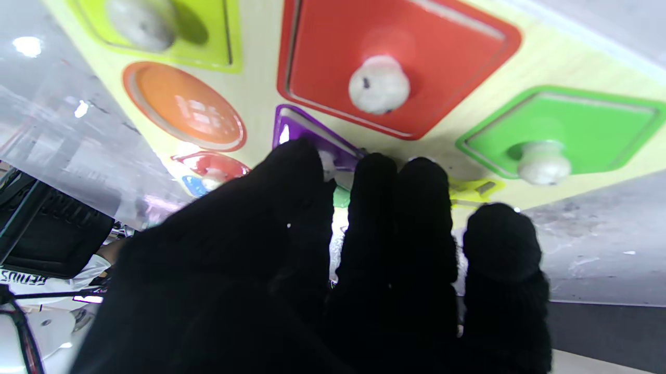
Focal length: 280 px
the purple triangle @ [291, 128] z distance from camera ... 10.8 cm
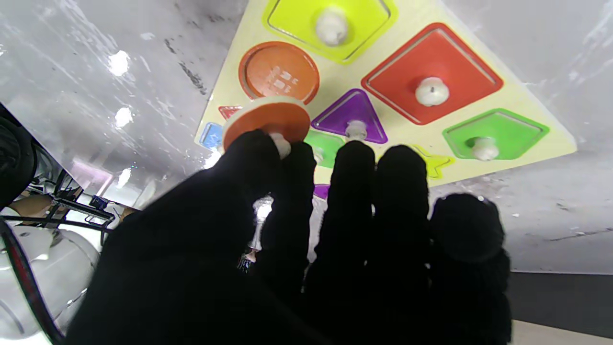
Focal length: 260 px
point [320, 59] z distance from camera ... 13.1 cm
